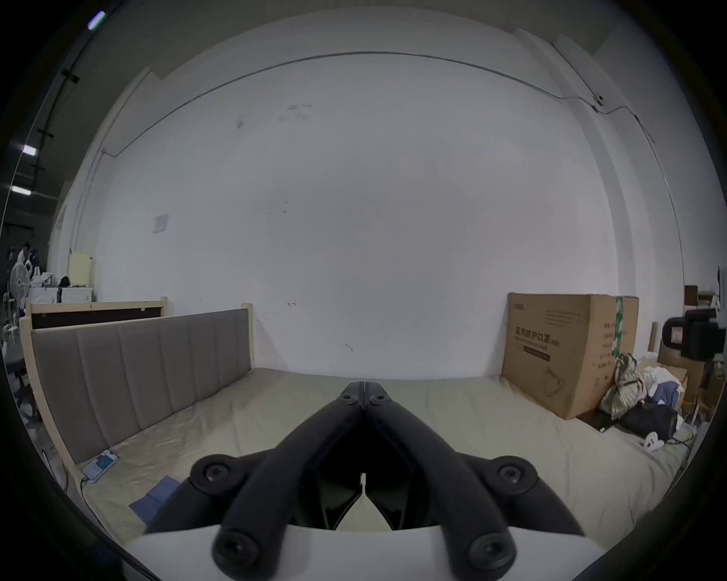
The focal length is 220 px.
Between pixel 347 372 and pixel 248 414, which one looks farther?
pixel 347 372

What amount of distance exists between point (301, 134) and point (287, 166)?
0.282 meters

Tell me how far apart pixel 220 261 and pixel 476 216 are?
1612 mm

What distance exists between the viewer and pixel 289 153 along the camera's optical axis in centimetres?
117.6

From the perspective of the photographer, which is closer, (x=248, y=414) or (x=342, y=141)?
(x=248, y=414)

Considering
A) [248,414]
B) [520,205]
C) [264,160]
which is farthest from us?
[264,160]

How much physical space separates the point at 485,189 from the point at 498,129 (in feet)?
2.009

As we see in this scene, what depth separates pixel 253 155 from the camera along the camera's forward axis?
119.0 cm

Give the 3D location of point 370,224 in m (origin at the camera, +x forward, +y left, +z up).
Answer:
(1.138, -0.037, 0.369)

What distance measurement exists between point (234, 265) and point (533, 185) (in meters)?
2.058

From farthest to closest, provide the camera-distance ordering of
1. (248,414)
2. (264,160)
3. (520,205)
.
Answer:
1. (264,160)
2. (520,205)
3. (248,414)

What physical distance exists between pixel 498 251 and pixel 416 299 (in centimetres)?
57.9

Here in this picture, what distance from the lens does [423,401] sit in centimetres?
83.1

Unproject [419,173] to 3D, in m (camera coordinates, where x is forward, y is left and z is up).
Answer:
(1.120, -0.329, 0.698)

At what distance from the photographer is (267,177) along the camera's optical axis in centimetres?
118.1

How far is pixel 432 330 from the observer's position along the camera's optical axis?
1.111m

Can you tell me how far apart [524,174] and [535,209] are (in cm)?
26.6

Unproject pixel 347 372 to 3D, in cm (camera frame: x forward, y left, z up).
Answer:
(113.6, 9.0, -44.9)

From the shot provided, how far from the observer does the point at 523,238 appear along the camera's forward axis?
107.0 cm

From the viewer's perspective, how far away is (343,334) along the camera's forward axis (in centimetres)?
114.2

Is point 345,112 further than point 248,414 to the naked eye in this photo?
Yes

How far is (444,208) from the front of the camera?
111.0cm

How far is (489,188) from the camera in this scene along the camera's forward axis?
1.086 metres
